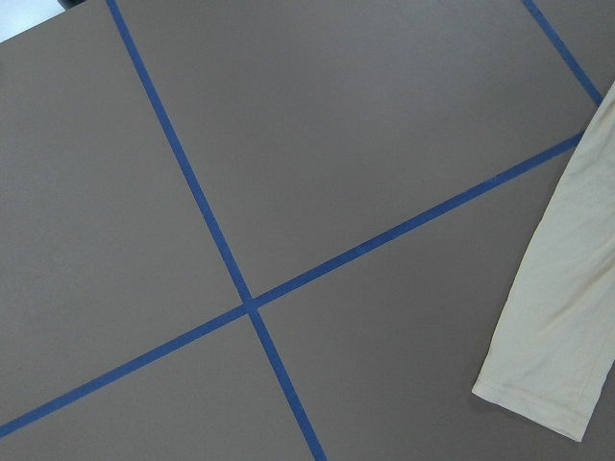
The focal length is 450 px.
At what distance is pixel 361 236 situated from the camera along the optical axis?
17.07 inches

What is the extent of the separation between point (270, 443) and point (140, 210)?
257 millimetres

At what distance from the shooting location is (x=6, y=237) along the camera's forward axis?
0.46 m

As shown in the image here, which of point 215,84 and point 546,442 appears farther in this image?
point 215,84

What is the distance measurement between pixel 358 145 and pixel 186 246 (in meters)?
0.20

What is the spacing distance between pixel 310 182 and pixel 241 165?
7.4 centimetres

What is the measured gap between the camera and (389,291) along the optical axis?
42.1cm

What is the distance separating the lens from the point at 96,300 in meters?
0.44

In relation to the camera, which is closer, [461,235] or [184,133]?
[461,235]

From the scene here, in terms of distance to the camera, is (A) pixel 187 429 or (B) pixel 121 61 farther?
(B) pixel 121 61

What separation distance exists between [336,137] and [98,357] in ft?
1.04

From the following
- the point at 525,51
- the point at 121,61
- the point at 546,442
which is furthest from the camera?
the point at 121,61

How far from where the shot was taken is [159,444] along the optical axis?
40.7cm

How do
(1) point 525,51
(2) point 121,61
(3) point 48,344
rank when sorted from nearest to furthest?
(3) point 48,344
(1) point 525,51
(2) point 121,61

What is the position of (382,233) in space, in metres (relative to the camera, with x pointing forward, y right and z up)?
(0.433, 0.073, -0.001)

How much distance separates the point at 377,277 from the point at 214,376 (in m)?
0.18

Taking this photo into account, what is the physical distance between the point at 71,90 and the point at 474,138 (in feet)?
1.42

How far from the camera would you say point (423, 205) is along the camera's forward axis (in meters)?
0.44

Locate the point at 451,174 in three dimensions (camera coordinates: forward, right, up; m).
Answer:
(0.440, 0.141, 0.058)

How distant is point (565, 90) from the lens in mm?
450

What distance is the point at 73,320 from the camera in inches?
17.16

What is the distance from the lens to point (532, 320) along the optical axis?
405 millimetres

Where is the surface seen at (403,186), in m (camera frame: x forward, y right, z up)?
(0.441, 0.094, 0.046)
